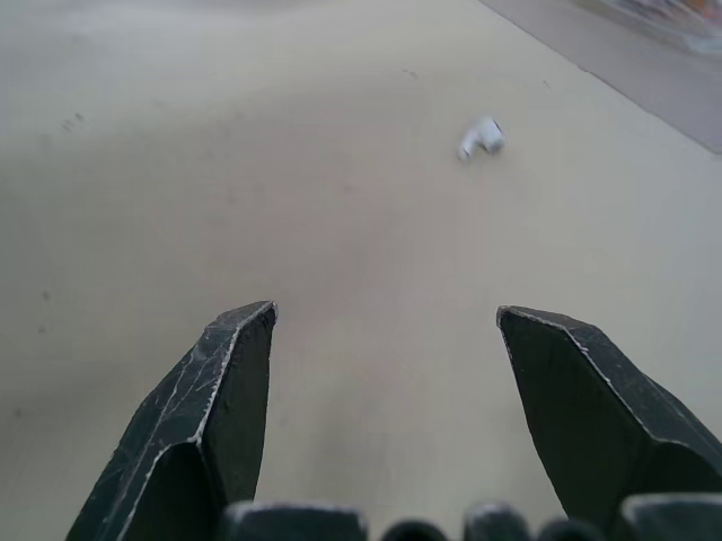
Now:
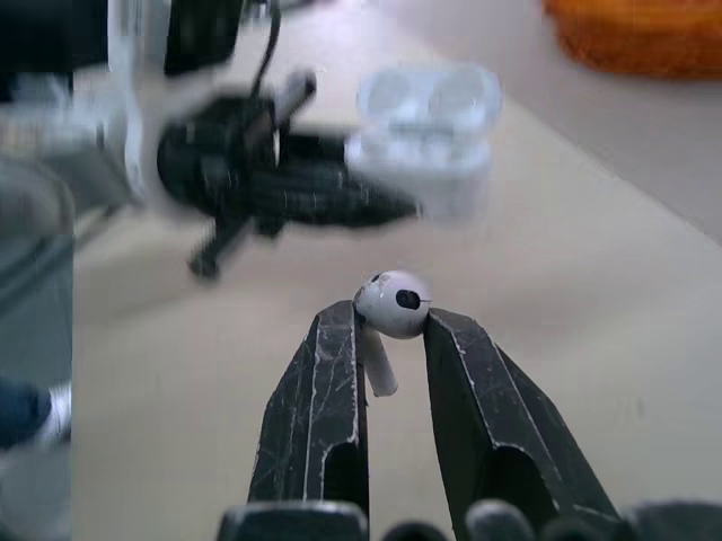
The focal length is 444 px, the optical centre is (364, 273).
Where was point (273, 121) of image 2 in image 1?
out of view
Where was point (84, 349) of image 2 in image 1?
out of view
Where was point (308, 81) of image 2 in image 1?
out of view
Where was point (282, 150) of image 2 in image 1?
out of view
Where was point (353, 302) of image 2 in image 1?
on the gripper
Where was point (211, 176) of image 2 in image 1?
out of view
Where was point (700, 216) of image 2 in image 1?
out of view
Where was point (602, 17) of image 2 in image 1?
out of view
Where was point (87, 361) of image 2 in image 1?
out of view
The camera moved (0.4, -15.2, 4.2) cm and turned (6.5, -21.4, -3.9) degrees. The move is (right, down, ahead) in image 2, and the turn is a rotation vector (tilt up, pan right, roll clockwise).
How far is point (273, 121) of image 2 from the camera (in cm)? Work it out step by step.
In image 1: out of view, so can't triangulate
Depth by eye ≈ 18.6 cm
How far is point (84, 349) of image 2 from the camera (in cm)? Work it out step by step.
In image 1: out of view, so can't triangulate
Depth by eye ≈ 26.4 cm
